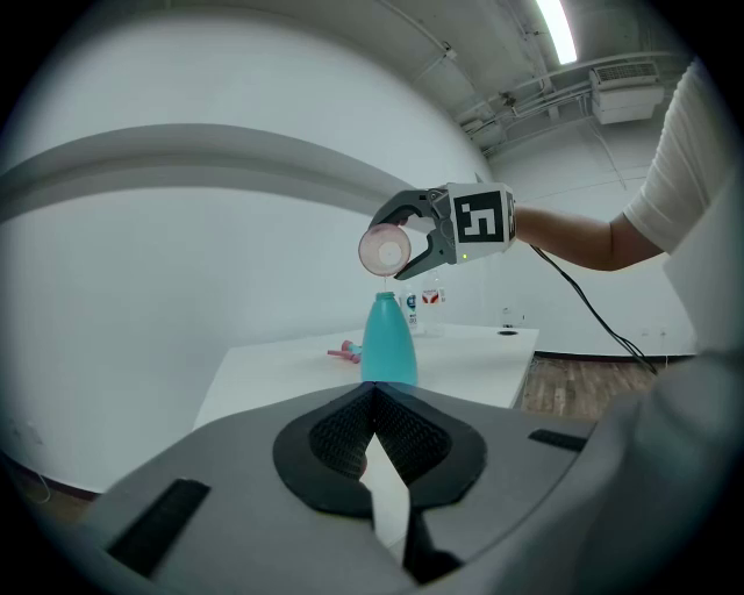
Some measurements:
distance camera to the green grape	Green grape not visible.
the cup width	8 cm.
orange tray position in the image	No orange tray in this image.
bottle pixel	(387, 341)
